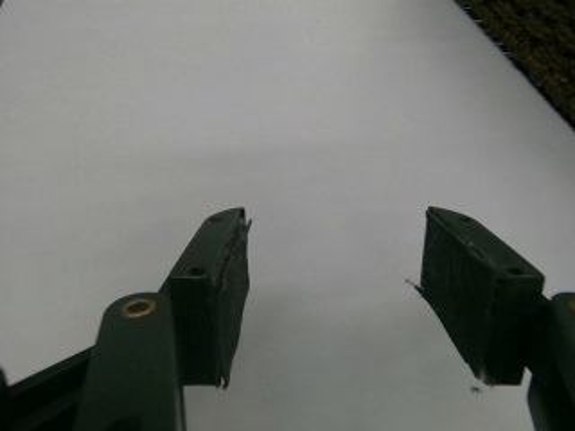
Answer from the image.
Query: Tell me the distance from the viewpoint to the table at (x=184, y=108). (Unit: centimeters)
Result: Approx. 18.2 centimeters
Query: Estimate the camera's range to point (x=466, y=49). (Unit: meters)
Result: Approx. 0.224 meters
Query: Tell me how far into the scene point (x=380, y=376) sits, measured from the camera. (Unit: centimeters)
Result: Approx. 11.8 centimeters
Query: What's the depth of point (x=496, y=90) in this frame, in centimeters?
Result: Approx. 20.4 centimeters
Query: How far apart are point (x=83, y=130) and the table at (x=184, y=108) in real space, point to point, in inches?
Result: Approx. 1.7 inches
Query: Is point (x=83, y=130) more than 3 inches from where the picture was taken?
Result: Yes
